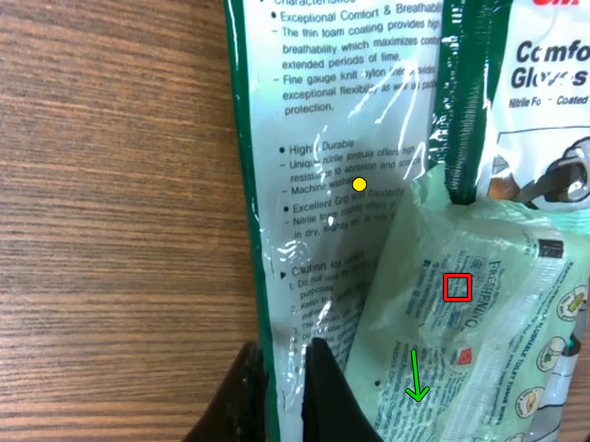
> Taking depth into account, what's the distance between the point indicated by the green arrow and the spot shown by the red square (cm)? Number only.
3.6
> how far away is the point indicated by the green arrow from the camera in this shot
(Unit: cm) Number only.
11.7
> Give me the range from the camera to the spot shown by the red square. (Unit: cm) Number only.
11.1
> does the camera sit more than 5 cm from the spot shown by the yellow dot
yes
